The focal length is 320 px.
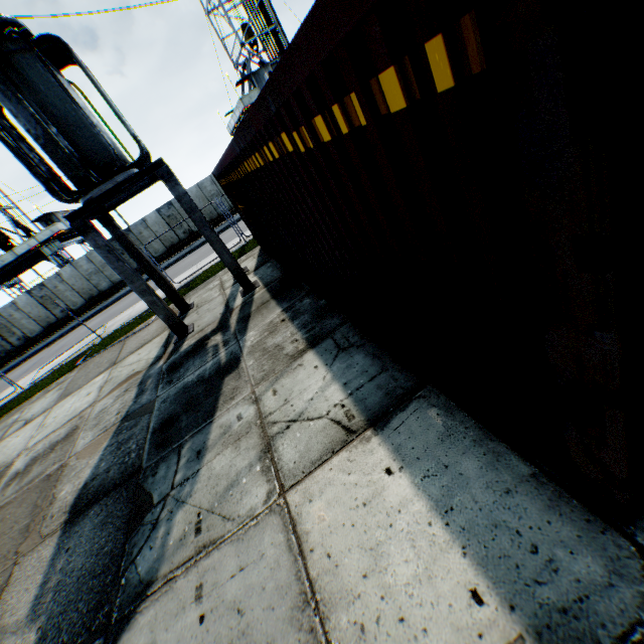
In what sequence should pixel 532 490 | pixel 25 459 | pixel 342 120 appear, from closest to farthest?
pixel 342 120 < pixel 532 490 < pixel 25 459

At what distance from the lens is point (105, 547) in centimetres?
388

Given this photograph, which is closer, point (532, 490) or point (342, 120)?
point (342, 120)

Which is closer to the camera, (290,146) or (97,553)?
(290,146)

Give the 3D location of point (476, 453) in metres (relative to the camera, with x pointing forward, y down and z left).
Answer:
(2.60, 1.06, -1.25)

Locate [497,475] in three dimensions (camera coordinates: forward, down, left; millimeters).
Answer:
(2404, 1146, -1311)

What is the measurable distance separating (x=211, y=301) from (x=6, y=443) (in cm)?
693

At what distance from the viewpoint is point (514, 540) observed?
81.4 inches

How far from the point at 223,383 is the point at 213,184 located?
24102mm

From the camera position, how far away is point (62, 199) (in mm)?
7145

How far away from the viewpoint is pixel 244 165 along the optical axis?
547 centimetres

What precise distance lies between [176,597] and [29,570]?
2987 millimetres

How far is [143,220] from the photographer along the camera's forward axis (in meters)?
24.6

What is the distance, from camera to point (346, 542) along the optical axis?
2.56 m

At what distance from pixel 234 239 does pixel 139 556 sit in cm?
1529

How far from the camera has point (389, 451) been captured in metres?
3.00

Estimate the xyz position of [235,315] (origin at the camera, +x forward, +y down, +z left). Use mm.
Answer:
(7914, -161, 2115)

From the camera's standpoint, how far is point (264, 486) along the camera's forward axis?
3.41 metres

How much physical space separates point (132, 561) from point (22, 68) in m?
8.25

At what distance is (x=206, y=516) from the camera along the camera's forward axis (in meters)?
3.48

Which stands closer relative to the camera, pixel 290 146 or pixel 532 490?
pixel 532 490

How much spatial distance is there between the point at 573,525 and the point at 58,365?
1794 centimetres

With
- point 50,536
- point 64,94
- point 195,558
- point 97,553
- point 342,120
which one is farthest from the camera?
point 64,94
